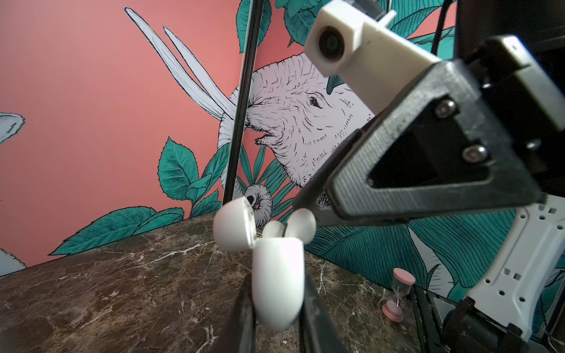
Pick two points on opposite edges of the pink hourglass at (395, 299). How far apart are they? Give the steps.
Real size ≈ 11.1 cm
Endpoints: (390, 319), (405, 270)
Apparent size = √((405 - 390)² + (319 - 270)²) = 51 px
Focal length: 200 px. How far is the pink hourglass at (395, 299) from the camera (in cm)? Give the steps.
Distance = focal length × real size / apparent size = 200 × 11.1 / 51 = 43.5 cm
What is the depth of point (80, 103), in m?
0.441
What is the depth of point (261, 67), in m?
0.826
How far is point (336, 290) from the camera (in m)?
0.510
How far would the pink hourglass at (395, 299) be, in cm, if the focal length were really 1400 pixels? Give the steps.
Distance = focal length × real size / apparent size = 1400 × 11.1 / 51 = 304.7 cm
